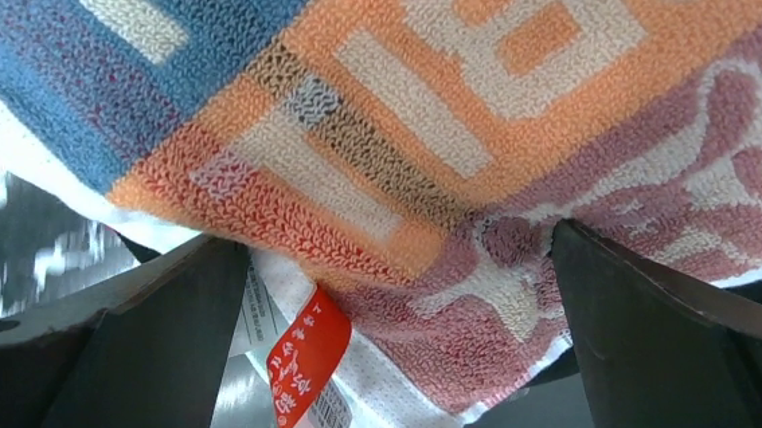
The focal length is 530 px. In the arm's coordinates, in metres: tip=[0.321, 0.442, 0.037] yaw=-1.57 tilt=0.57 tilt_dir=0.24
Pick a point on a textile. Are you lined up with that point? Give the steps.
Textile: pixel (366, 55)
Going straight down, the gripper lands at: (399, 229)
Gap right in the image ≈ -0.001 m
Gap up in the image ≈ 0.052 m
Image right, in the arm's axes = (cos(yaw), sin(yaw)) = (cos(-1.57), sin(-1.57)) = (0.001, -1.000)
Image up, in the arm's axes = (-sin(yaw), cos(yaw)) = (1.000, 0.001)
Move = gap right × image right + gap up × image up = -0.001 × (0.001, -1.000) + 0.052 × (1.000, 0.001) = (0.052, 0.001) m
Goal = tip + move = (0.321, 0.442) + (0.052, 0.001) = (0.373, 0.443) m
Length of the move = √(0.052² + 0.001²) = 0.052 m
Lined up (within 0.02 m)? 0.052 ≥ 0.02, so no
